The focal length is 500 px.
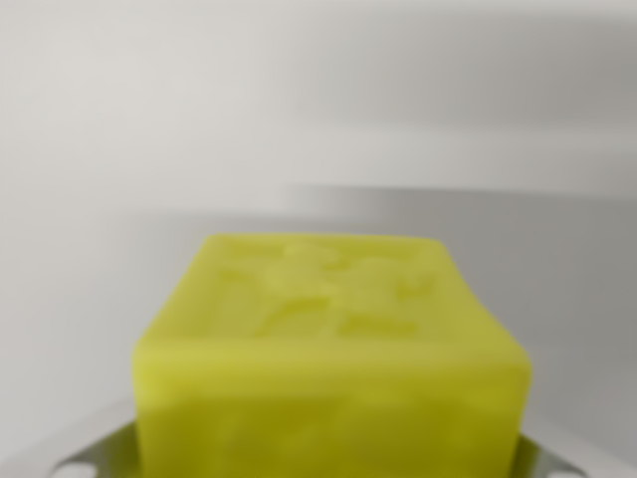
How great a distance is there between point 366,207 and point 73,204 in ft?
0.329

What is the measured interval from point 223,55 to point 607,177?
0.131 m

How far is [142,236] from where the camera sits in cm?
17.6

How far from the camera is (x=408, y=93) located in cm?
16.2

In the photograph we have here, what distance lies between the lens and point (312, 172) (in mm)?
169

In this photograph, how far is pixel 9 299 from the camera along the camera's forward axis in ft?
0.599

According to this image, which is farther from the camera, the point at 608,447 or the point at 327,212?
the point at 608,447

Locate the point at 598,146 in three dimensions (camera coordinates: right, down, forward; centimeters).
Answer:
(8.8, -3.0, 16.5)

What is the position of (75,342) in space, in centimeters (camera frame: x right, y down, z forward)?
(-9.2, 3.7, 18.7)

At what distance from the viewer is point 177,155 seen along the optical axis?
0.169 metres

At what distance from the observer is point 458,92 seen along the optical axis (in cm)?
16.1

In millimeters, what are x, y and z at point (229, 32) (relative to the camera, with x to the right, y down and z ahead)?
(-30, -65, 158)

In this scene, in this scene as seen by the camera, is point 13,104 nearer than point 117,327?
Yes

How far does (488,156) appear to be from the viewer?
6.56 inches

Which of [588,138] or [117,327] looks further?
[117,327]

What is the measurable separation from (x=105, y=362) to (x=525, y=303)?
0.509ft

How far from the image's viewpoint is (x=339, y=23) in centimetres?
15.6

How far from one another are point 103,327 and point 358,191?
0.106 m

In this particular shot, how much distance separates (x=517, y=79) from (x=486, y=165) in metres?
0.028

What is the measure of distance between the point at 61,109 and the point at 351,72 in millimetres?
95

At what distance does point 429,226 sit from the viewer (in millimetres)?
174
